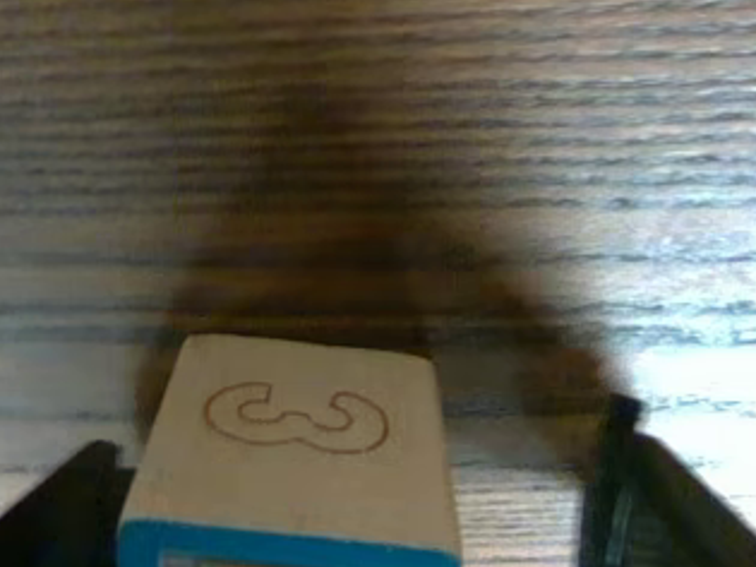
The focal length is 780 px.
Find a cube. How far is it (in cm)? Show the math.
Location: (286, 527)
Opposite edges: (133, 486), (450, 486)
Size in pixels = 450 - 133 = 317 px
Physical size ≈ 2.9 cm
Distance from the camera = focal length * physical size / size in pixels = 780 * 2.9 / 317 = 7.1 cm
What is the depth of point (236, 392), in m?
0.084
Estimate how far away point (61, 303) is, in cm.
9.3
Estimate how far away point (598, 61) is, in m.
0.080
